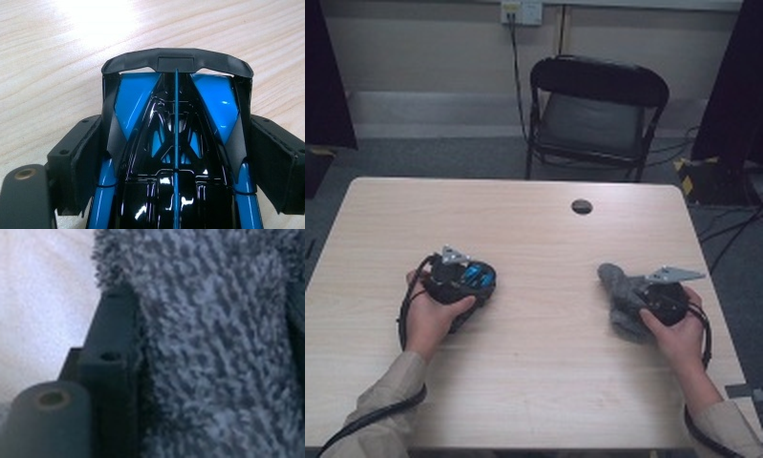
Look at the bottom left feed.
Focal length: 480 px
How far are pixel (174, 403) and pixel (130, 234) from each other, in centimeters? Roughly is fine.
approx. 3 centimeters
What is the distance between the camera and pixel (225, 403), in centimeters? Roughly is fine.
approx. 8 centimeters
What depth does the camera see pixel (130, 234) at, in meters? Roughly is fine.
approx. 0.09 meters
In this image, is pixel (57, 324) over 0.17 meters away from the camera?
no
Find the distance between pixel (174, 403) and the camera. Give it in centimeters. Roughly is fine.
approx. 8 centimeters
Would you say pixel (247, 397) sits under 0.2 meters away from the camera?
yes
